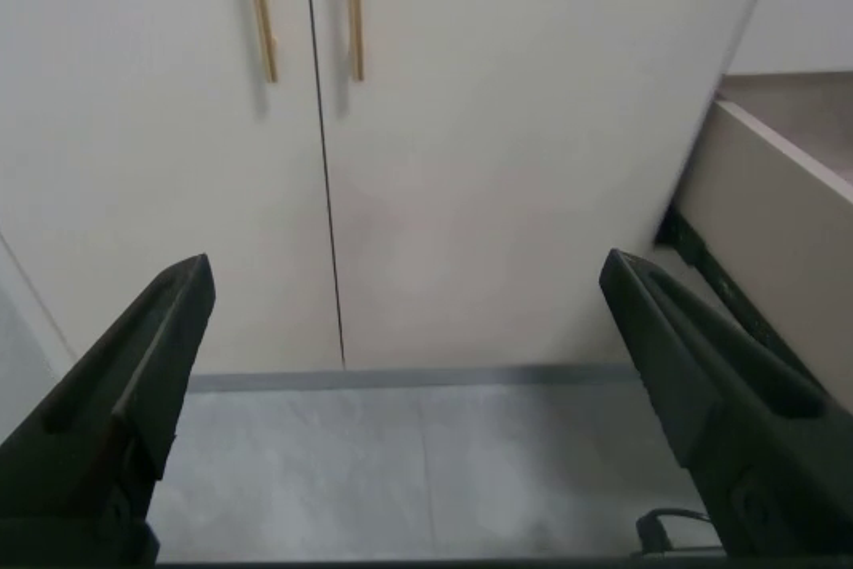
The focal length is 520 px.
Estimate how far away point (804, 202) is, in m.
0.456
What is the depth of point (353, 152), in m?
0.562
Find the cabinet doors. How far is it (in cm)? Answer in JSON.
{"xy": [503, 160], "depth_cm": 57.8}
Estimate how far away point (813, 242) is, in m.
0.450
